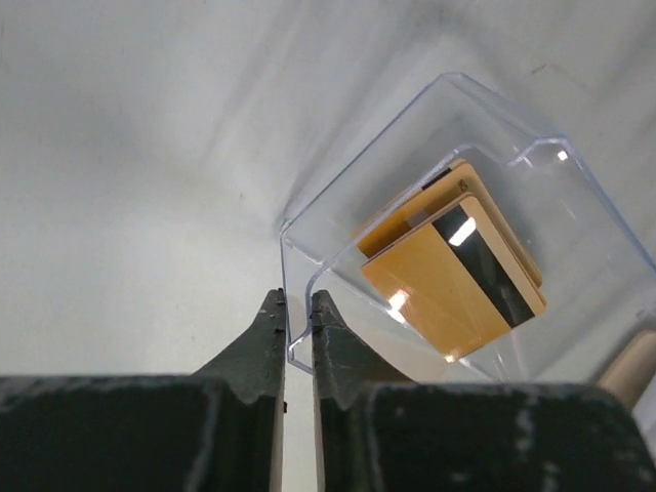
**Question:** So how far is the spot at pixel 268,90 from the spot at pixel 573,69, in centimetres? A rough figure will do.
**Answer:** 12 centimeters

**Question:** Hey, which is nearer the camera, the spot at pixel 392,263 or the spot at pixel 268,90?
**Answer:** the spot at pixel 268,90

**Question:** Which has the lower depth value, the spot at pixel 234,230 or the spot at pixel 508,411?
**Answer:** the spot at pixel 508,411

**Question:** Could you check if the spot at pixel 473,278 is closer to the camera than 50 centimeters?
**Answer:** yes

